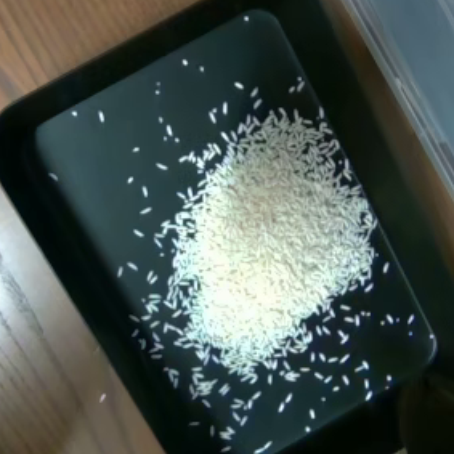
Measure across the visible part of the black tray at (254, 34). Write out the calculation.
Real size: about 19.6 cm
Edge pixels: (96, 337), (397, 172)
Size in pixels = sqrt((397 - 96)^2 + (337 - 172)^2) = 343 px
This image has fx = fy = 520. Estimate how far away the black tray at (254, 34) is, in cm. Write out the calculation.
Depth = focal length * real size / size in pixels = 520 * 19.6 / 343 = 29.7 cm
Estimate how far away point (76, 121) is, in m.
0.296
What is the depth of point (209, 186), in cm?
30.7
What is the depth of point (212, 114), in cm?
30.3
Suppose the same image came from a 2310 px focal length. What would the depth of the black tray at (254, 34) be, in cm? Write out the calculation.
Depth = focal length * real size / size in pixels = 2310 * 19.6 / 343 = 132.0 cm
